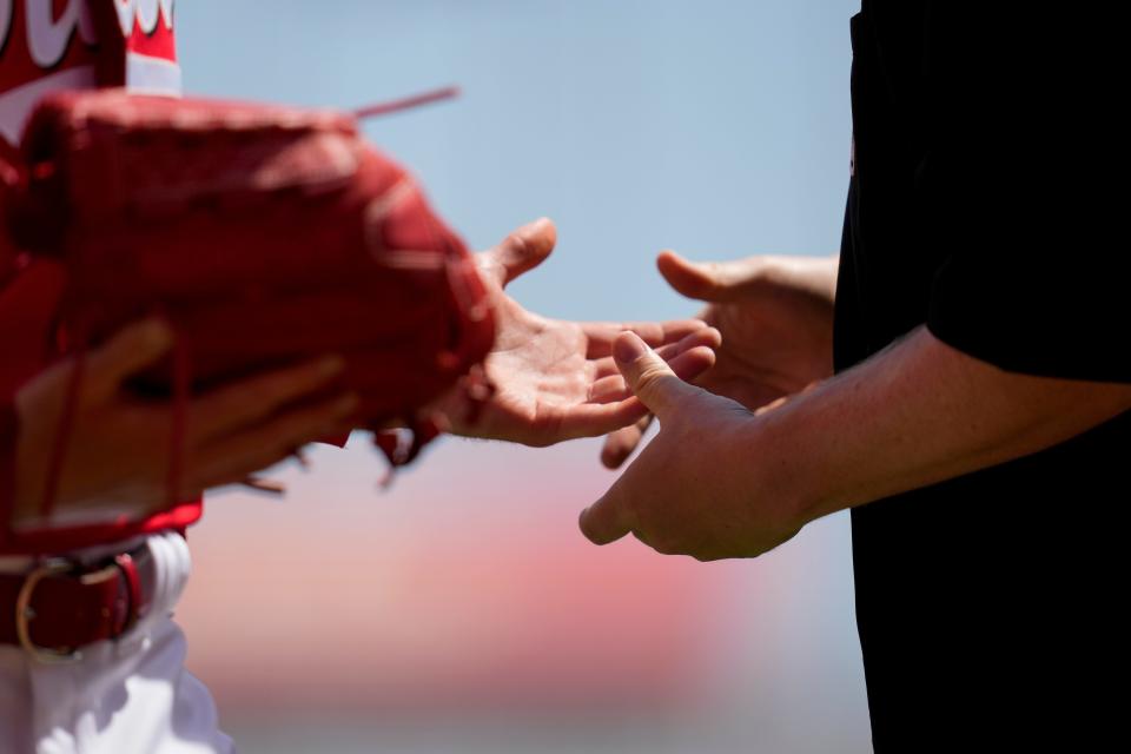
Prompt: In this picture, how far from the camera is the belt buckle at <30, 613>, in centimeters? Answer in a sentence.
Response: In this image, the depth of the belt buckle at <30, 613> is roughly 108.1 centimetres.

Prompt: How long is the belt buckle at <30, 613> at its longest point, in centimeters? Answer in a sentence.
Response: Physically, the belt buckle at <30, 613> is about 5.7 centimetres in length.

